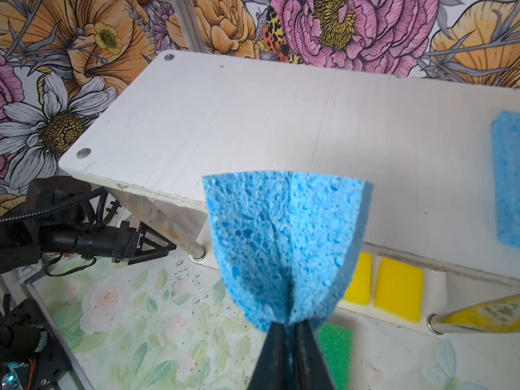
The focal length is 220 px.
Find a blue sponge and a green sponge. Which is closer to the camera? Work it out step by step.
Blue sponge: pixel (287, 220), depth ~ 11.4 cm
Green sponge: pixel (334, 336), depth ~ 39.7 cm
Comparison: 11.4 < 39.7
Answer: blue sponge
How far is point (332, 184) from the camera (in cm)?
11.3
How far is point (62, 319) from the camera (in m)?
0.474
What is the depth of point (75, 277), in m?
0.516
